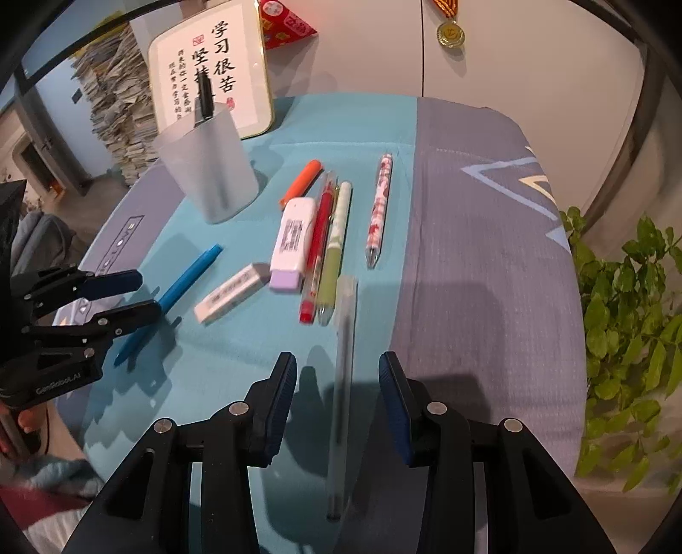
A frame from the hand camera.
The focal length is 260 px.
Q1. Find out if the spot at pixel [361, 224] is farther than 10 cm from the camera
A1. yes

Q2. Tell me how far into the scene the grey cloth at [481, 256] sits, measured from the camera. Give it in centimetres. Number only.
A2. 17

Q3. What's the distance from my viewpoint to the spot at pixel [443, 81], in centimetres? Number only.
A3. 40

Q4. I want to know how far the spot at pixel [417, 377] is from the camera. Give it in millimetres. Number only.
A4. 138

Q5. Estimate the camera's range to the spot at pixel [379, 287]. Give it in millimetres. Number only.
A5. 169

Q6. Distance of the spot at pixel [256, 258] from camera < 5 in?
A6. no

